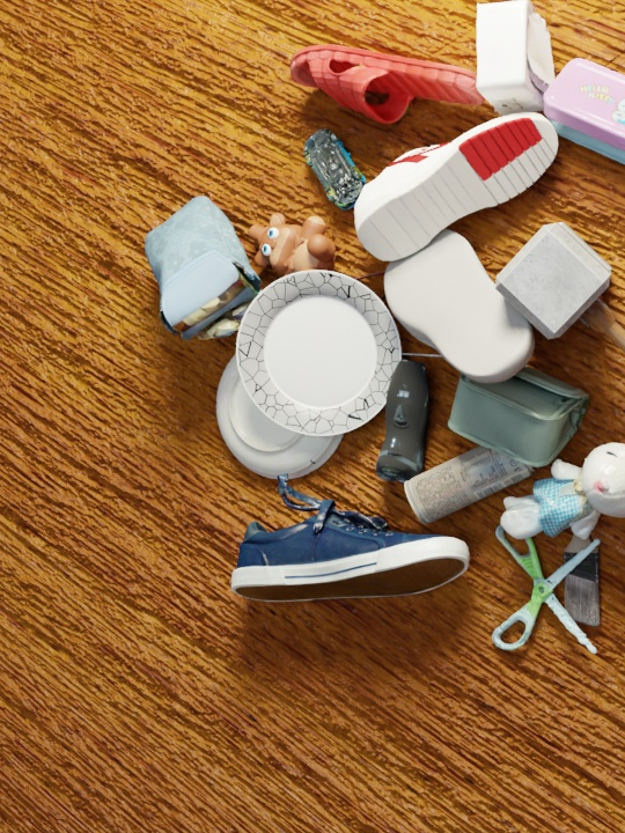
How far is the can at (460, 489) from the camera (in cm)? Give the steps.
Endpoints: (417, 519), (530, 466)
Actual span ≈ 13.5 cm
Span in pixels = √((530 - 417)² + (519 - 466)²) = 125 px
Focal length ≈ 1060 px
Depth = focal length × actual span / span in pixels = 1060 × 13.5 / 125 = 114.5 cm
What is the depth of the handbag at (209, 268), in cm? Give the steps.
Endpoints: (170, 216), (231, 334)
Actual span ≈ 15.8 cm
Span in pixels = √((231 - 170)² + (334 - 216)²) = 133 px
Depth = focal length × actual span / span in pixels = 1060 × 15.8 / 133 = 125.9 cm
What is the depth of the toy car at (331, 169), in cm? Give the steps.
Endpoints: (308, 137), (354, 205)
Actual span ≈ 9.6 cm
Span in pixels = √((354 - 308)² + (205 - 137)²) = 82 px
Depth = focal length × actual span / span in pixels = 1060 × 9.6 / 82 = 124.1 cm
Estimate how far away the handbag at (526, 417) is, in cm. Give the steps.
Endpoints: (457, 383), (575, 432)
Actual span ≈ 13.5 cm
Span in pixels = √((575 - 457)² + (432 - 383)²) = 128 px
Depth = focal length × actual span / span in pixels = 1060 × 13.5 / 128 = 111.8 cm
